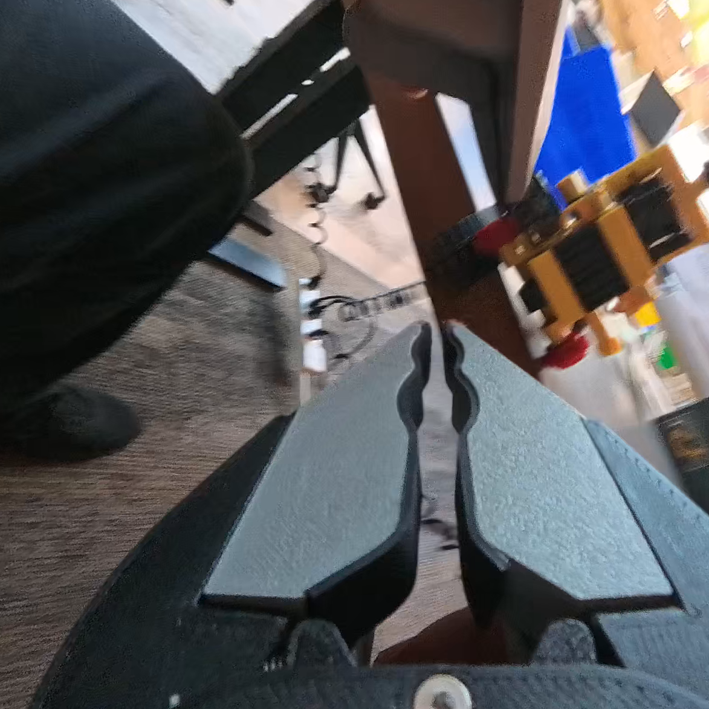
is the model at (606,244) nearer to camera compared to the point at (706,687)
No.

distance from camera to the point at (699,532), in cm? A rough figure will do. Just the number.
6

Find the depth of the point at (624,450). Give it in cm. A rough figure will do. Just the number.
8

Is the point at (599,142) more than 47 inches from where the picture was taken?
No.

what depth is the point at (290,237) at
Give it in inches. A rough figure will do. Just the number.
58

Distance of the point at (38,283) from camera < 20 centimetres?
No.

